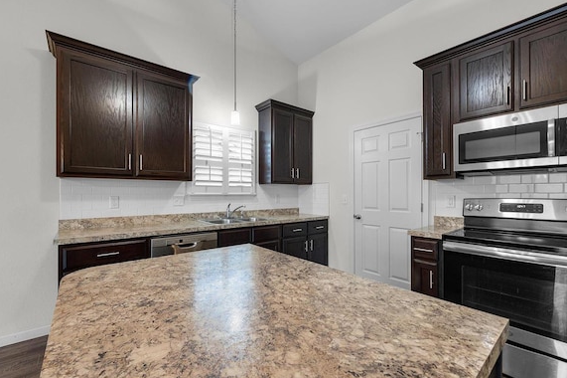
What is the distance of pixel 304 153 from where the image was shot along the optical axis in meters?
4.25

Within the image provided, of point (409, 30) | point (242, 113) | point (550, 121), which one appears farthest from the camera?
point (242, 113)

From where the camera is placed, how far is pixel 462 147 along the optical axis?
2466mm

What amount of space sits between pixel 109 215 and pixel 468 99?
356 centimetres

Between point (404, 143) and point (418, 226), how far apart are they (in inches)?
36.9

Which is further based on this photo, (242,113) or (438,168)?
(242,113)

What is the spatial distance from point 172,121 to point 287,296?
2.59 meters

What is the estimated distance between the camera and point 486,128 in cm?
234

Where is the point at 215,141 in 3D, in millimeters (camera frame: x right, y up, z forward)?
(-888, 615, 3618)

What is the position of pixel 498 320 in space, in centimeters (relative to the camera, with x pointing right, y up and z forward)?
(58, -36, 77)

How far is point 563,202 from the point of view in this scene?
2191 mm

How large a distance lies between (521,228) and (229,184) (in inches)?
120

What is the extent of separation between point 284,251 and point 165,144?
186cm

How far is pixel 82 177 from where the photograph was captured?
2.44 metres

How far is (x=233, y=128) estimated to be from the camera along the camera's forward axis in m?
3.82

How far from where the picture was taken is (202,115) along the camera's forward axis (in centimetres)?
351

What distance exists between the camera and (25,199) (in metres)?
2.41

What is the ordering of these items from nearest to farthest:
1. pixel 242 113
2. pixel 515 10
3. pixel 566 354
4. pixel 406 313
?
pixel 406 313, pixel 566 354, pixel 515 10, pixel 242 113

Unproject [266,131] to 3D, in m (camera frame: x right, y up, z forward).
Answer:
(-0.24, 0.80, 3.93)

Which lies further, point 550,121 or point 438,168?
point 438,168

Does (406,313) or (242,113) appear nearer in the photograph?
(406,313)

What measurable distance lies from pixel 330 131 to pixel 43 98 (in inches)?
131

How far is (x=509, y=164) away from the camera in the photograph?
7.26ft
